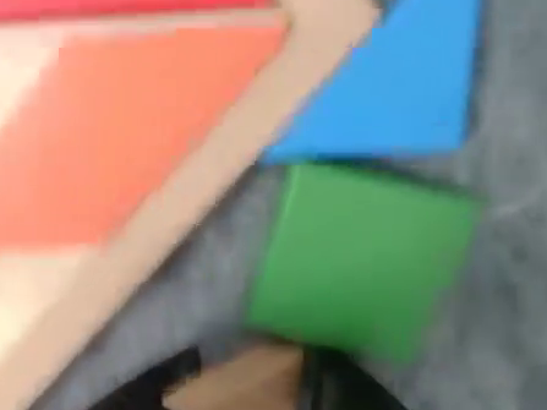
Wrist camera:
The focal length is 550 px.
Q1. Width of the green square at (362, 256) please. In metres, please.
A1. around 0.037 metres

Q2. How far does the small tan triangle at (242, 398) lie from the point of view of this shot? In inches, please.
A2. around 4.4 inches

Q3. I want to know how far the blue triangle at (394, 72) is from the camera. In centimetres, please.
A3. around 9.1 centimetres

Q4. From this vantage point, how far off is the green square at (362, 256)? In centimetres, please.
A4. around 10.5 centimetres

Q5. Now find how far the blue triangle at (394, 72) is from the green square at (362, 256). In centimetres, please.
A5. around 3.3 centimetres

